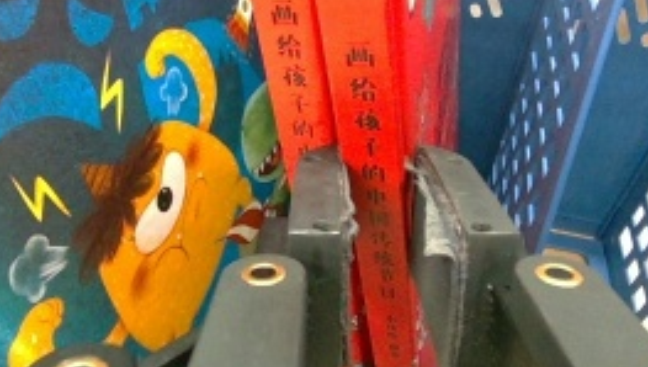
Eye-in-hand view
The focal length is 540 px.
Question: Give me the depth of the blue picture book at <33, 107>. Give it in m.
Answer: 0.130m

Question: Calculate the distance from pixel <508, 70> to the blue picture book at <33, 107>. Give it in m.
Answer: 0.227m

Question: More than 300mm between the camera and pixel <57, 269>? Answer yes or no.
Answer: No

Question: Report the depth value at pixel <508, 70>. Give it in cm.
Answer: 27.7cm

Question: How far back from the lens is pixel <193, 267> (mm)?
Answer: 200mm

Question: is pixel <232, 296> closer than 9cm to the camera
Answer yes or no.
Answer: Yes

